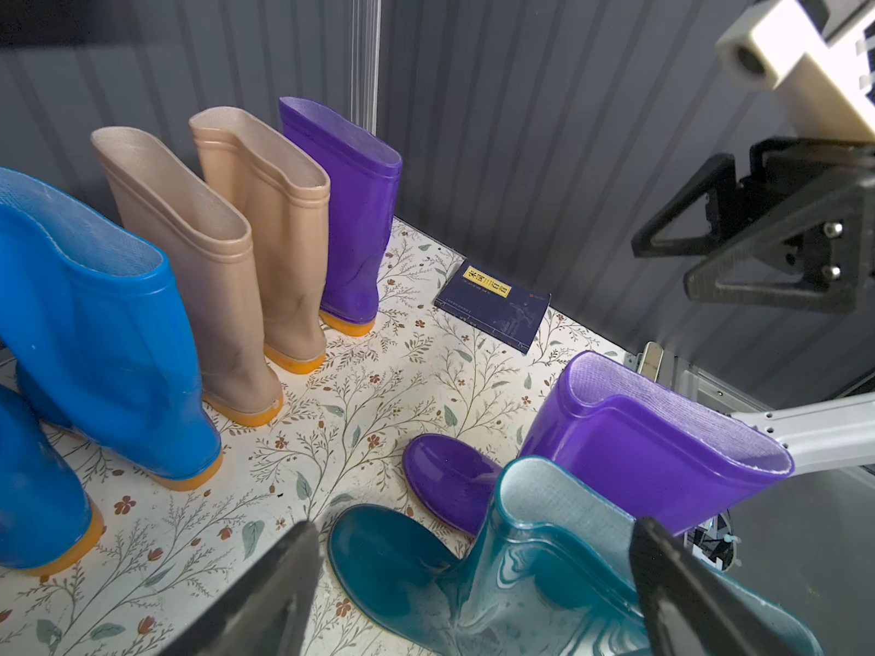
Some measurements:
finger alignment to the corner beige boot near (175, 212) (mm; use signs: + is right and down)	(-209, -38)
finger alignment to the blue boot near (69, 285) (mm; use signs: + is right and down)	(-248, -7)
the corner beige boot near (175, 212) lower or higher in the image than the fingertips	higher
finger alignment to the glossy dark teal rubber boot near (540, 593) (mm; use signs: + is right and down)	(+37, +121)
